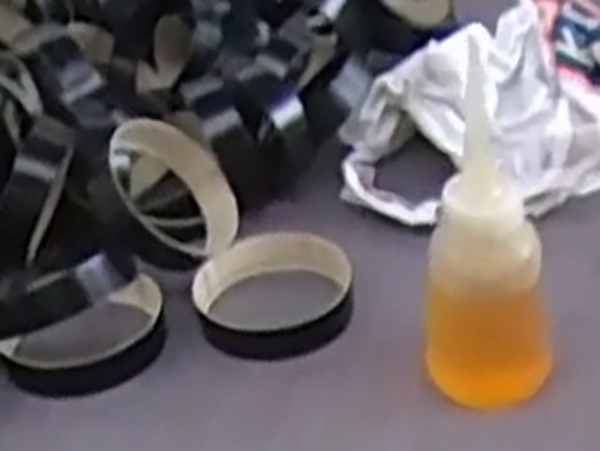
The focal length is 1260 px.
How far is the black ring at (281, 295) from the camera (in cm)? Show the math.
Edges: (191, 295), (353, 295)
Real size: about 7.0 cm
Size in pixels = 353 - 191 = 162 px
Distance = focal length * real size / size in pixels = 1260 * 7.0 / 162 = 54.4 cm
